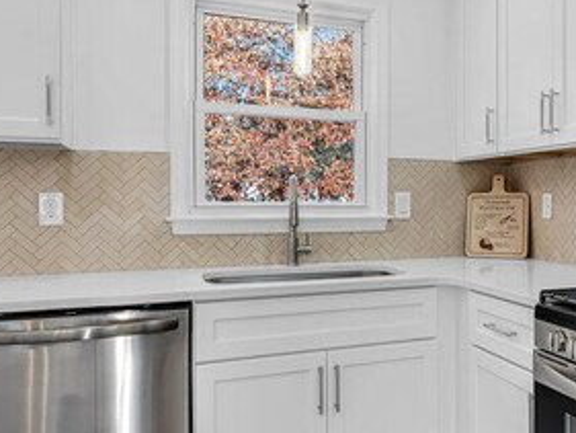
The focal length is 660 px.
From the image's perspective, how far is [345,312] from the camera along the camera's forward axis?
2409mm

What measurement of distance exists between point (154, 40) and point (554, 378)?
2091mm

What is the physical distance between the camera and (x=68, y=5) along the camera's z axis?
2.64 metres

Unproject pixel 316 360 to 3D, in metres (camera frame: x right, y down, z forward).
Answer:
(0.11, 0.51, 2.38)

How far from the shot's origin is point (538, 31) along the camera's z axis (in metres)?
2.39

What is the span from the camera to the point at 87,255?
2.81m

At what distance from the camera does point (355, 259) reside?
3.05 m

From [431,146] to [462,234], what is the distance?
0.47 metres

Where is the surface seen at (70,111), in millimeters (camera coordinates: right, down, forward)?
(-780, -394, 2673)

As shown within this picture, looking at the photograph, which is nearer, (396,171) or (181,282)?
(181,282)

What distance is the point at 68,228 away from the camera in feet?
9.17

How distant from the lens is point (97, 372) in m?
2.19

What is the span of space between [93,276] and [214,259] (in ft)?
1.53

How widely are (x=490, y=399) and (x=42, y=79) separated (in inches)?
74.8

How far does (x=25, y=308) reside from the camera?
2.15m

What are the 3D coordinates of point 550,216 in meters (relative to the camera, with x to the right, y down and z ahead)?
(1.19, 0.00, 2.82)

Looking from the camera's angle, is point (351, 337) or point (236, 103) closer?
point (351, 337)

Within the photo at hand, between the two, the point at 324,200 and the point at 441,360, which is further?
the point at 324,200

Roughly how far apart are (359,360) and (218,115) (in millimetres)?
1272

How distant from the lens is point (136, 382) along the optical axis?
87.4 inches

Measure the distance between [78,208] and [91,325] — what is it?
0.76 metres
